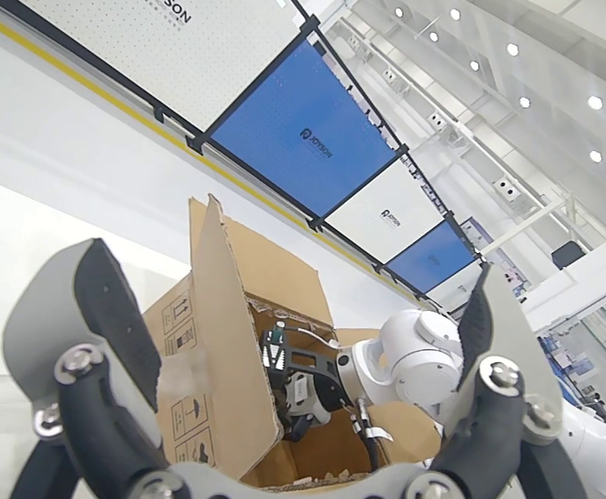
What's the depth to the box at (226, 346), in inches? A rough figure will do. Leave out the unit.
13
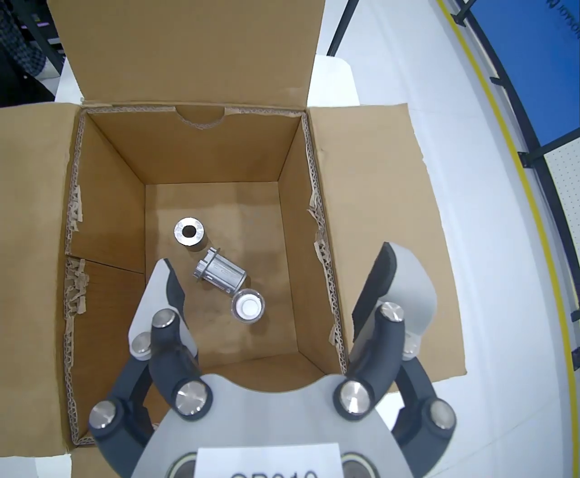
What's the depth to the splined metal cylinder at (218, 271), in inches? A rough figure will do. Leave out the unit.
12
